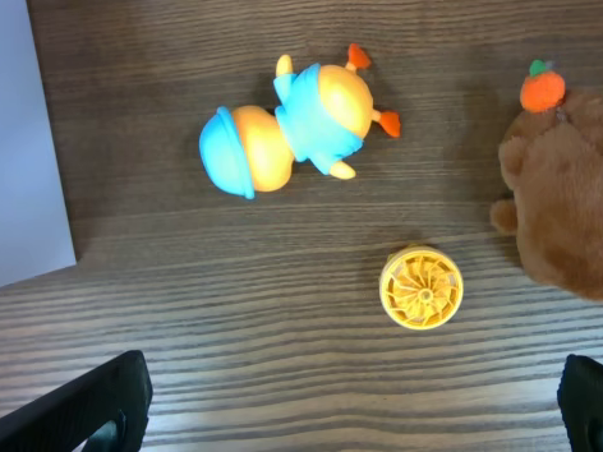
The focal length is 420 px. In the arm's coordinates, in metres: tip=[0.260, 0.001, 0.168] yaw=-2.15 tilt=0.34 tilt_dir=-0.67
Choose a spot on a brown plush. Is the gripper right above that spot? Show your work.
Brown plush: at (601, 220)
Where the gripper would land: (350, 250)
Offset right in the picture ≈ 0.115 m
Offset up in the picture ≈ 0.027 m
Picture right, in the arm's axes = (cos(yaw), sin(yaw)) = (cos(-2.15), sin(-2.15)) = (-0.547, -0.837)
Picture up, in the arm's axes = (-sin(yaw), cos(yaw)) = (0.837, -0.547)
Move = offset right · picture right + offset up · picture up = 0.115 · (-0.547, -0.837) + 0.027 · (0.837, -0.547) = (-0.040, -0.111) m
Target = tip + move = (0.260, 0.001) + (-0.040, -0.111) = (0.220, -0.110) m
Distance to move = √((-0.040)² + (-0.111)²) = 0.118 m
Lined up (within 0.02 m)? 0.118 ≥ 0.02, so no
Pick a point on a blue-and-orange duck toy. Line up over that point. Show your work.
Blue-and-orange duck toy: at (254, 141)
Where the gripper would land: (350, 250)
Offset right in the picture ≈ -0.052 m
Offset up in the picture ≈ 0.066 m
Picture right, in the arm's axes = (cos(yaw), sin(yaw)) = (cos(-2.15), sin(-2.15)) = (-0.547, -0.837)
Picture up, in the arm's axes = (-sin(yaw), cos(yaw)) = (0.837, -0.547)
Move = offset right · picture right + offset up · picture up = -0.052 · (-0.547, -0.837) + 0.066 · (0.837, -0.547) = (0.084, 0.007) m
Target = tip + move = (0.260, 0.001) + (0.084, 0.007) = (0.344, 0.008) m
Distance to move = √(0.084² + 0.007²) = 0.084 m
Already lined up (within 0.02 m)? 0.084 ≥ 0.02, so no
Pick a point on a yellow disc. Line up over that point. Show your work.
Yellow disc: at (419, 281)
Where the gripper would land: (350, 250)
Offset right in the picture ≈ 0.042 m
Offset up in the picture ≈ -0.015 m
Picture right, in the arm's axes = (cos(yaw), sin(yaw)) = (cos(-2.15), sin(-2.15)) = (-0.547, -0.837)
Picture up, in the arm's axes = (-sin(yaw), cos(yaw)) = (0.837, -0.547)
Move = offset right · picture right + offset up · picture up = 0.042 · (-0.547, -0.837) + (-0.015) · (0.837, -0.547) = (-0.036, -0.027) m
Target = tip + move = (0.260, 0.001) + (-0.036, -0.027) = (0.224, -0.026) m
Distance to move = √((-0.036)² + (-0.027)²) = 0.045 m
Already lined up (within 0.02 m)? 0.045 ≥ 0.02, so no
